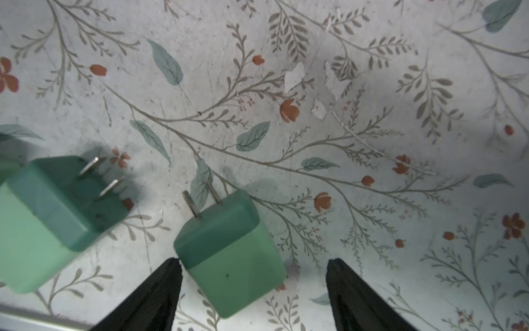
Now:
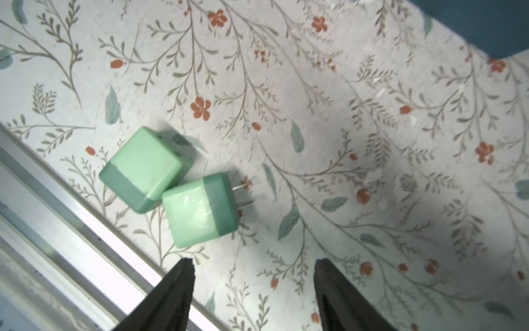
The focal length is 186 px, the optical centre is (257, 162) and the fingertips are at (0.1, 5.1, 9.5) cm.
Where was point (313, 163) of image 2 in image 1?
[204, 92]
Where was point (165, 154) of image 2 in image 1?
out of view
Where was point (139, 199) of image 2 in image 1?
out of view
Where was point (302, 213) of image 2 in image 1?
[215, 167]
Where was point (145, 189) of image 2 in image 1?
out of view
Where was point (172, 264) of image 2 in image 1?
[66, 305]
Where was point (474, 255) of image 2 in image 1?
[449, 129]
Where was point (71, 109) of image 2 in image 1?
out of view
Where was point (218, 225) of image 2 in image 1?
[63, 238]
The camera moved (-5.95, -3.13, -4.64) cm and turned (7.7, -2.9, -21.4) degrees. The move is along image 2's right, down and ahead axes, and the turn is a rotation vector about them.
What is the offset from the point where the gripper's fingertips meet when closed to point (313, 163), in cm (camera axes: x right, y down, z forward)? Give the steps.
Same point in image 1: (204, 92)
Lens distortion: small
Corrected for the turn = (204, 92) rotated by (-7.7, 2.9, 21.4) degrees = (239, 108)
Disparity in x = 239 - 313 = -74 px
Pixels from centre = 239 - 257 = -18 px
Depth = (focal length * move right - pixels from centre * move ahead) / disparity = (186 * (-5.95) - (-18) * (-4.64)) / (-74) = (-1106.7 - 83.52) / (-74) = -1190.22 / (-74) = 16.1 cm
Right of the camera = (x - centre x) * depth / focal length = (313 - 257) * 16.1 / 186 = 4.8 cm
Down from the camera = (y - centre y) * depth / focal length = (163 - 162) * 16.1 / 186 = 0.1 cm
From the fingertips = (right, down, depth) - fingertips = (4.8, 0.1, 16.1) - (0.1, 5.1, 9.5) = (4.7, -5.0, 6.6) cm
Would closing now pinch that exact spot? no
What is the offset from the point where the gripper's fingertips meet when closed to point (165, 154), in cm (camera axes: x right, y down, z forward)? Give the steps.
Same point in image 1: out of view, so can't triangulate
Estimated depth ≈ 12.9 cm
Right of the camera = (x - centre x) * depth / focal length = (165 - 257) * 12.9 / 186 = -6.4 cm
Down from the camera = (y - centre y) * depth / focal length = (154 - 162) * 12.9 / 186 = -0.6 cm
From the fingertips = (right, down, depth) - fingertips = (-6.4, -0.6, 12.9) - (0.1, 5.1, 9.5) = (-6.5, -5.7, 3.4) cm
Would closing now pinch that exact spot? no
